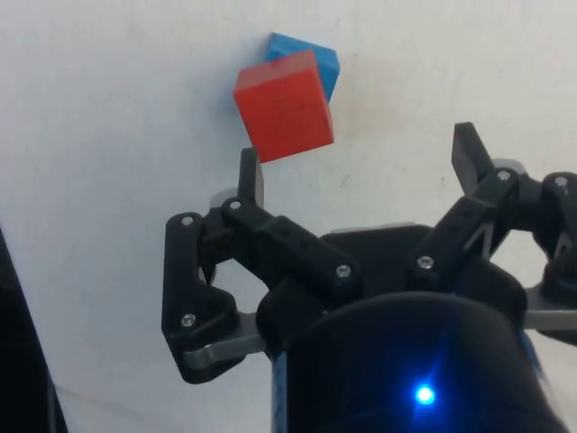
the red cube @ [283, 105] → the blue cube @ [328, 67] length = 5.9 centimeters
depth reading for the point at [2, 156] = 45.7 centimeters
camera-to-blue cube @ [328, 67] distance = 36.3 centimeters
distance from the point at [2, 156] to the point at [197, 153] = 16.2 centimeters
